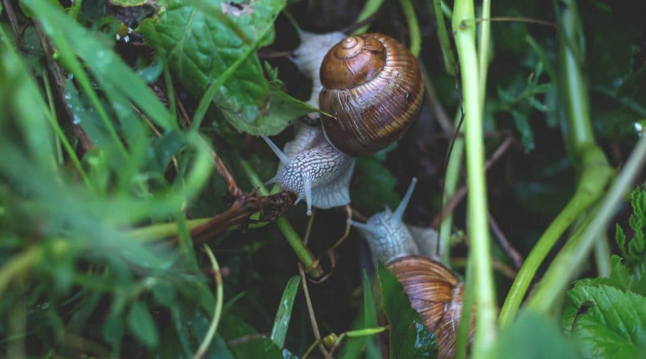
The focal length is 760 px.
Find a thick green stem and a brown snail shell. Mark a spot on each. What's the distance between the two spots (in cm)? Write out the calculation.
Thick green stem: pixel (557, 229), depth: about 23.6 cm
Brown snail shell: pixel (369, 92), depth: about 24.2 cm
Gap across the image: about 7.2 cm
Depth gap = 24.2 - 23.6 = 0.6 cm
Straight-line distance = sqrt(gap across the image^2 + depth gap^2) = sqrt(7.2^2 + 0.6^2) = 7.2 cm
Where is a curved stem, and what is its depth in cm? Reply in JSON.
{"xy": [284, 224], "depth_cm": 24.0}
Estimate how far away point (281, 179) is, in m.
0.24
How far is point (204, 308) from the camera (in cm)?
19.8
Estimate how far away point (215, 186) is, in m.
0.23
